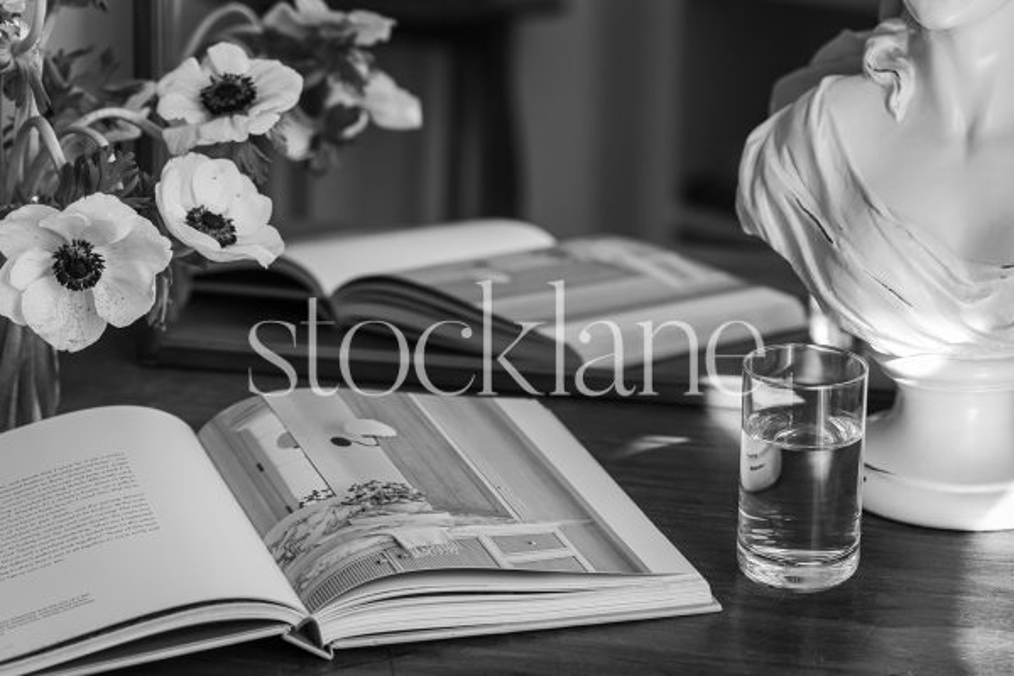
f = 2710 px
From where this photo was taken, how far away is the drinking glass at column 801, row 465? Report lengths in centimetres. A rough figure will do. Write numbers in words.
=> One hundred thirty-two centimetres
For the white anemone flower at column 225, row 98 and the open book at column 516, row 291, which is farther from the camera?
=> The open book
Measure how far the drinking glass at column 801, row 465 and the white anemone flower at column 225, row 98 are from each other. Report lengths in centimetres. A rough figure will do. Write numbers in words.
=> Thirty-six centimetres
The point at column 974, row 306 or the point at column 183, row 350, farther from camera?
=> The point at column 183, row 350
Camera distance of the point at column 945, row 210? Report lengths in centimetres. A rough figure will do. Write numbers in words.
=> One hundred thirty-eight centimetres
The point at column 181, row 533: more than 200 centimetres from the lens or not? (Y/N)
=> N
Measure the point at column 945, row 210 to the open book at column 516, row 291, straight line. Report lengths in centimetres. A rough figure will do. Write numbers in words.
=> Thirty-eight centimetres
